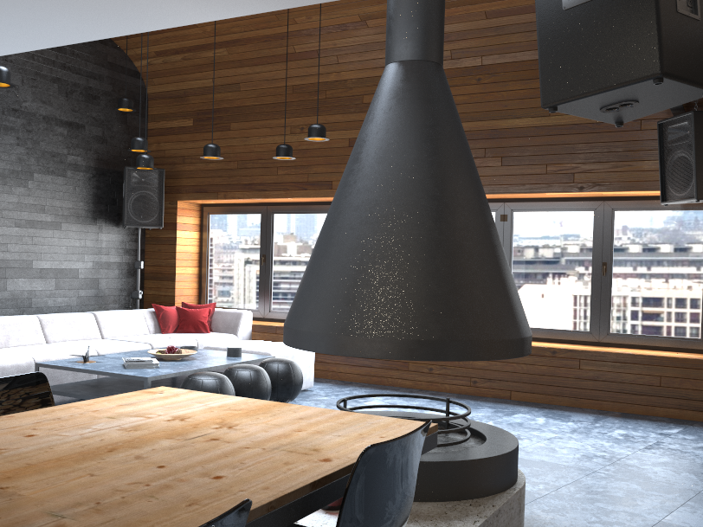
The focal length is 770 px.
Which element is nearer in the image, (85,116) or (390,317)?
(390,317)

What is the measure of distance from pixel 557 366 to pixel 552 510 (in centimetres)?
328

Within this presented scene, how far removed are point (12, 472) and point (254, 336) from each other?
694 cm

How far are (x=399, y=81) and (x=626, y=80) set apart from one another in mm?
1302

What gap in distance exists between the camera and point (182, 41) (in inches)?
341

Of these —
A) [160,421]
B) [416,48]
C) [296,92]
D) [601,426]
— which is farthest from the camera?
[296,92]

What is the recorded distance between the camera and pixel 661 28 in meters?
2.46

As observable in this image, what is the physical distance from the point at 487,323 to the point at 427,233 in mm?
464

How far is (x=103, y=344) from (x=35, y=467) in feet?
17.4

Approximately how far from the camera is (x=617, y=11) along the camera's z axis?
256cm

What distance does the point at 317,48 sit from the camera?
8.17 metres

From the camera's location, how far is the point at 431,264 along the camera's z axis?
329 cm

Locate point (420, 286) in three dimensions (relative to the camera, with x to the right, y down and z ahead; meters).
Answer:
(0.29, 0.10, 3.26)

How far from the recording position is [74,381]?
6.33m

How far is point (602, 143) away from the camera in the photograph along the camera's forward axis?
700 centimetres

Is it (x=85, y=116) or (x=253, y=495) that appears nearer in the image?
(x=253, y=495)

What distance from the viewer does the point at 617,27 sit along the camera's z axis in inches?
101

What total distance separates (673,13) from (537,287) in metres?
5.37

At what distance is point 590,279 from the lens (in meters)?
7.48

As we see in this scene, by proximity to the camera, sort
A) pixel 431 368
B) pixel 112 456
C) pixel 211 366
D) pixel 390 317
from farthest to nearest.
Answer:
1. pixel 431 368
2. pixel 211 366
3. pixel 390 317
4. pixel 112 456

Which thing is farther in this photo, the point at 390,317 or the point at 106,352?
the point at 106,352

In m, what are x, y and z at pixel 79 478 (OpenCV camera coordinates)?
(-0.63, 0.50, 1.75)

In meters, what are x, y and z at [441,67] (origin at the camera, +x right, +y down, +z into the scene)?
(0.43, -0.94, 3.71)
